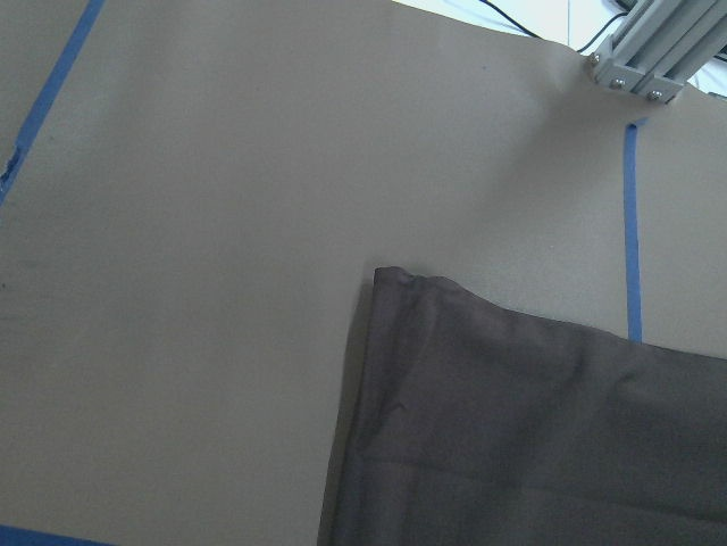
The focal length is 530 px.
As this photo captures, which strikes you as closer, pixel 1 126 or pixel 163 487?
pixel 163 487

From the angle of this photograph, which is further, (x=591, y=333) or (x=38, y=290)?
(x=591, y=333)

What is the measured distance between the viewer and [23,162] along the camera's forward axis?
31.1 centimetres

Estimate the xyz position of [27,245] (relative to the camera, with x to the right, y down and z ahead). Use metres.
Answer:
(-0.187, -0.017, 0.294)

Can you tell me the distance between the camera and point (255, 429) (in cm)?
28.1

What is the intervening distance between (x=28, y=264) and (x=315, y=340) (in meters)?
0.163

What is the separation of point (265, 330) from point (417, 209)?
0.128 metres

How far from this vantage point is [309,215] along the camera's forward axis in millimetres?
334

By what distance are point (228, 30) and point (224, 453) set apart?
0.285 metres

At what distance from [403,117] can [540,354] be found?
18.6 cm

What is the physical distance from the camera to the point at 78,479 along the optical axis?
258mm

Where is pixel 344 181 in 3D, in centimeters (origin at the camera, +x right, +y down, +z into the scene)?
(-1.3, -6.2, 34.8)

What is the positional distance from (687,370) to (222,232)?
1.015 ft

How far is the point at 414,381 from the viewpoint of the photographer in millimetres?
305

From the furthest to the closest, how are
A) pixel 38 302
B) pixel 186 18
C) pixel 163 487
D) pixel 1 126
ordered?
pixel 186 18 → pixel 1 126 → pixel 38 302 → pixel 163 487

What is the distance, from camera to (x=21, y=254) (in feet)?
0.955

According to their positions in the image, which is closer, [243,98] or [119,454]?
[119,454]

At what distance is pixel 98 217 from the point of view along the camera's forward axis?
30.7cm

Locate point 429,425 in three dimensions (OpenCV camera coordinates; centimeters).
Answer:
(3.7, 8.4, 29.7)

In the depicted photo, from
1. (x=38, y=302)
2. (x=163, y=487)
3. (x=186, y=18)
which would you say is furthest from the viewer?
(x=186, y=18)

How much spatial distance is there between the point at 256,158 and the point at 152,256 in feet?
0.297

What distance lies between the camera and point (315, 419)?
0.289 metres

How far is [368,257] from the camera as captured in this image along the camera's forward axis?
13.05 inches
